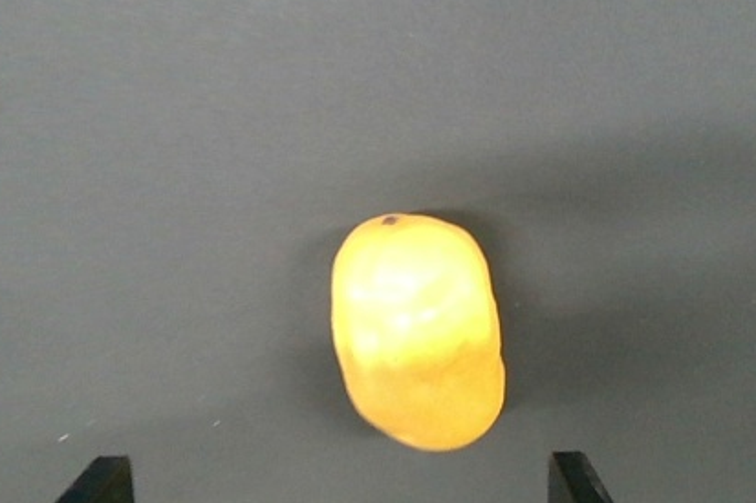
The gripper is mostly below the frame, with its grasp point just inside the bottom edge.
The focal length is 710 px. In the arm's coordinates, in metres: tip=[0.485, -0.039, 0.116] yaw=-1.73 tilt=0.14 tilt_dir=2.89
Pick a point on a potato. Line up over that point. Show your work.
Potato: pixel (416, 330)
Going straight down, the gripper lands at: (360, 363)
Error right in the image ≈ 0.018 m
Error up in the image ≈ 0.014 m
Image right, in the arm's axes = (cos(yaw), sin(yaw)) = (cos(-1.73), sin(-1.73)) = (-0.159, -0.987)
Image up, in the arm's axes = (-sin(yaw), cos(yaw)) = (0.987, -0.159)
Move = error right × image right + error up × image up = 0.018 × (-0.159, -0.987) + 0.014 × (0.987, -0.159) = (0.011, -0.020) m
New position = tip + move = (0.485, -0.039) + (0.011, -0.020) = (0.496, -0.059) m
Length of the move = √(0.011² + (-0.020)²) = 0.023 m
Lined up before the move (within 0.02 m)? 0.023 ≥ 0.02, so no
